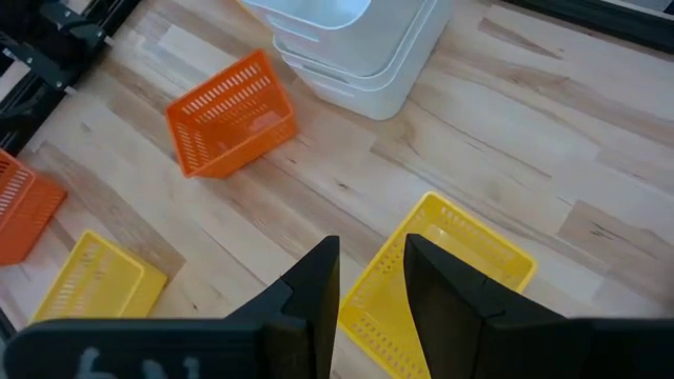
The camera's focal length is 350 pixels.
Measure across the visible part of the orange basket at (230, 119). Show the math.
Actual span ≈ 10.8 cm
Edges: (206, 83), (252, 160)
Span in pixels = sqrt((252 - 206)^2 + (160 - 83)^2) = 90 px
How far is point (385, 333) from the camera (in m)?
0.35
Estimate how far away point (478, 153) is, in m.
0.38
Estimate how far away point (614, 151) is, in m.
0.34
